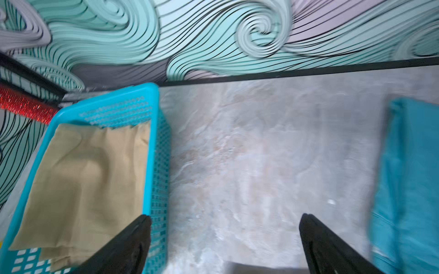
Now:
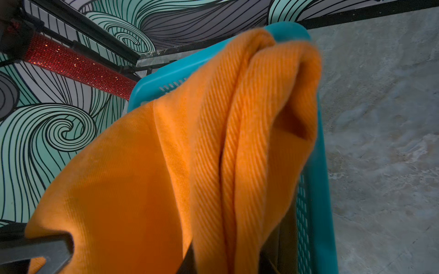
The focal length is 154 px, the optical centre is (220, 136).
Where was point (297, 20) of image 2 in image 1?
[183, 79]
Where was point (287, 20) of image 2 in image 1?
[178, 78]
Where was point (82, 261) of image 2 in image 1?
out of view
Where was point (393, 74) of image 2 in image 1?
[217, 109]
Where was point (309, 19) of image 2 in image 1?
[188, 79]
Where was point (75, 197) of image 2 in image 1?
out of view
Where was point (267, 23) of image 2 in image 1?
[167, 79]
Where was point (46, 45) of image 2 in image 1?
out of view
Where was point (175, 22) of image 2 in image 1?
[102, 71]
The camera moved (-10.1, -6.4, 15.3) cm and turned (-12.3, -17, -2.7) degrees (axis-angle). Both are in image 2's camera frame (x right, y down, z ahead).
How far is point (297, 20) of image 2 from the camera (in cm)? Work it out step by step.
Same point in image 1: (183, 79)
Lens distortion: small, but non-square pixels can throw off triangulation
Depth ≈ 26.5 cm
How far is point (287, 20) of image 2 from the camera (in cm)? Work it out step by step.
Same point in image 1: (178, 78)
Lens distortion: small, but non-square pixels can throw off triangulation
Depth ≈ 27.1 cm
